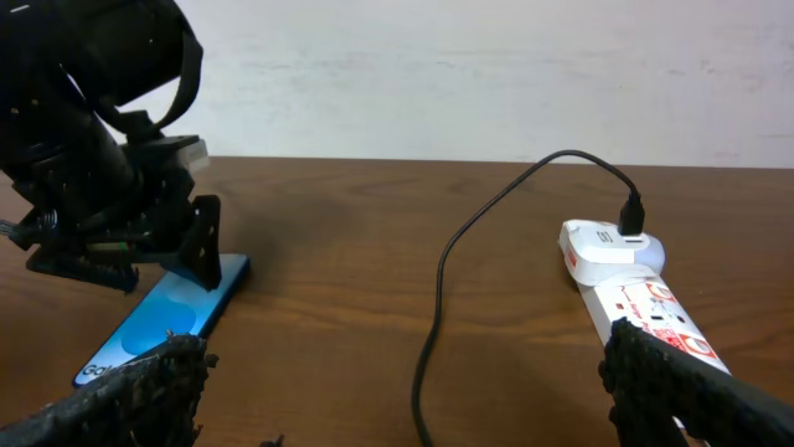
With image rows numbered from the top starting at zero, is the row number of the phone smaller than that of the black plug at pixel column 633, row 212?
no
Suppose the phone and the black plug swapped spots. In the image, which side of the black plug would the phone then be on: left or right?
right
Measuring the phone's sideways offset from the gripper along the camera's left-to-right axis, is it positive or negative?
negative
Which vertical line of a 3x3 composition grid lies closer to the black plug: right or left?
right
